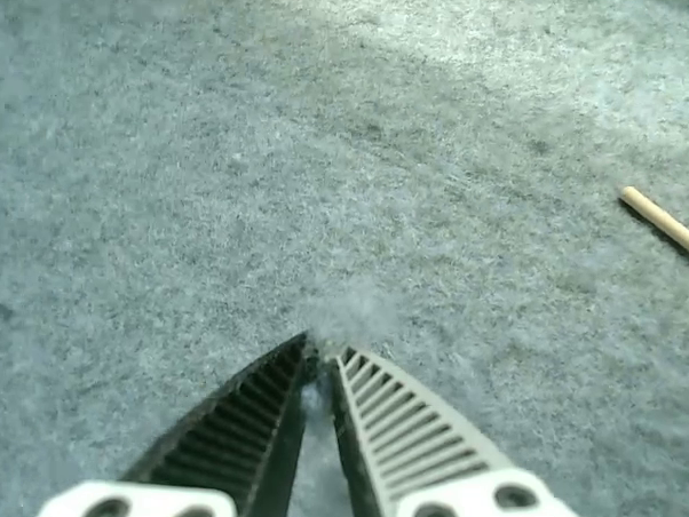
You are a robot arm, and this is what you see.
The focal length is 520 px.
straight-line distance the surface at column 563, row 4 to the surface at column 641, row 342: 6 inches.
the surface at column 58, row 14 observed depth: 11 inches.
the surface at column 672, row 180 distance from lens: 8 inches.
